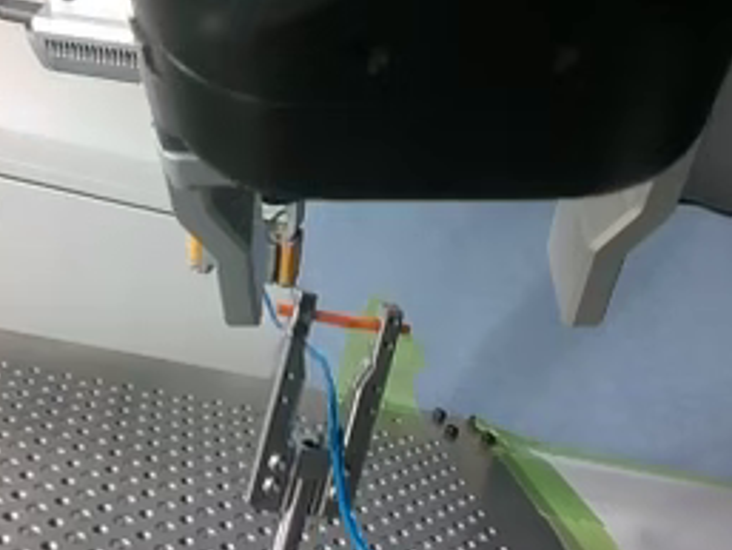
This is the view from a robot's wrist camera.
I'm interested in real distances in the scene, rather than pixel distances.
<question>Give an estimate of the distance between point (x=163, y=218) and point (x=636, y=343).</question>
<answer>58.0 cm.</answer>
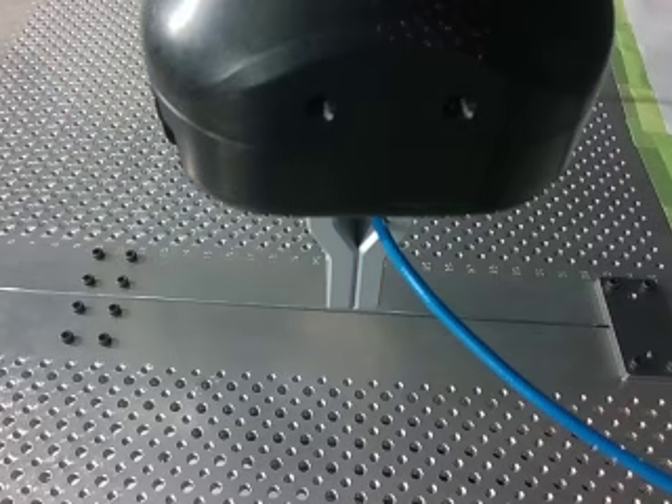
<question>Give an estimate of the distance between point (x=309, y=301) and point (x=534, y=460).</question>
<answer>21.4 cm.</answer>
